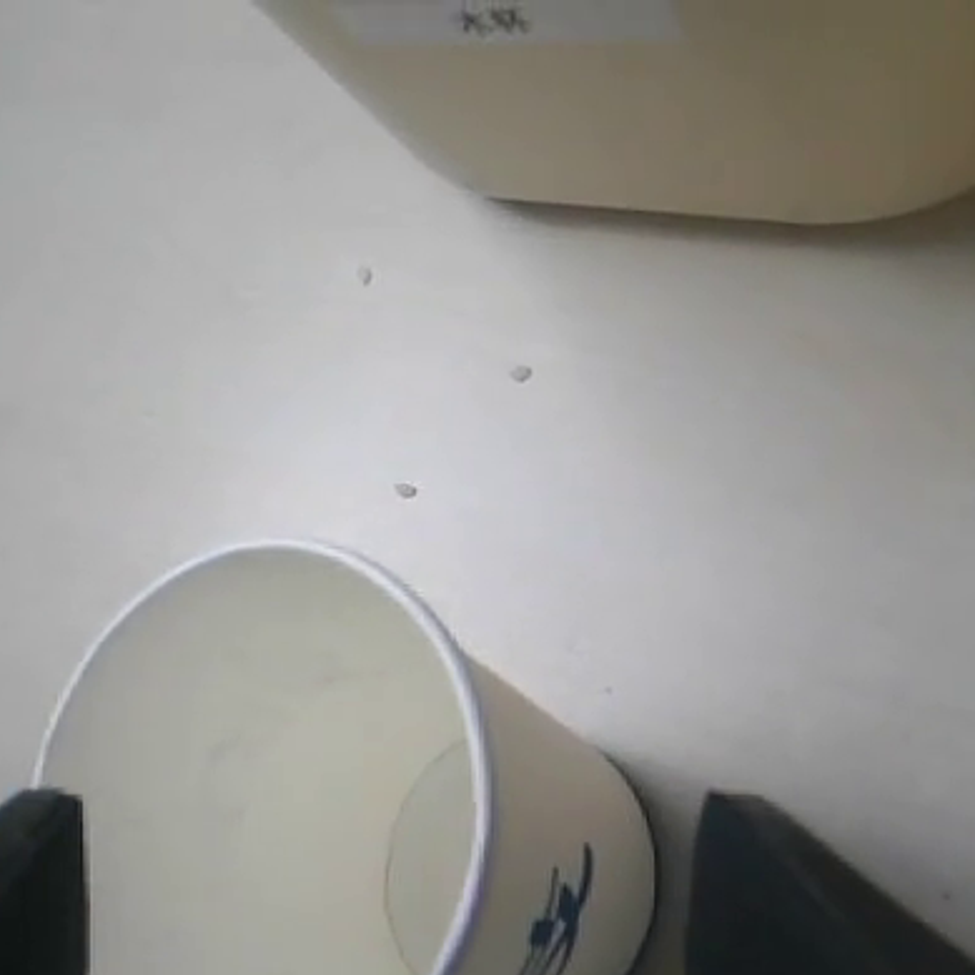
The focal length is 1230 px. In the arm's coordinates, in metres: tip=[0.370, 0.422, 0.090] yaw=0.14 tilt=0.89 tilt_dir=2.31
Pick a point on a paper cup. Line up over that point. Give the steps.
Paper cup: at (367, 865)
Going straight down, the gripper lands at: (500, 890)
Offset right in the picture ≈ -0.074 m
Offset up in the picture ≈ 0.011 m
Picture right, in the arm's axes = (cos(yaw), sin(yaw)) = (cos(0.14), sin(0.14)) = (0.990, 0.140)
Picture up, in the arm's axes = (-sin(yaw), cos(yaw)) = (-0.140, 0.990)
Move = offset right * picture right + offset up * picture up = -0.074 * (0.990, 0.140) + 0.011 * (-0.140, 0.990) = (-0.075, 0.001) m
New position = tip + move = (0.370, 0.422) + (-0.075, 0.001) = (0.295, 0.423) m
Distance to move = sqrt((-0.075)^2 + 0.001^2) = 0.075 m
Lined up to begin with (within 0.02 m)? 0.075 >= 0.02, so no
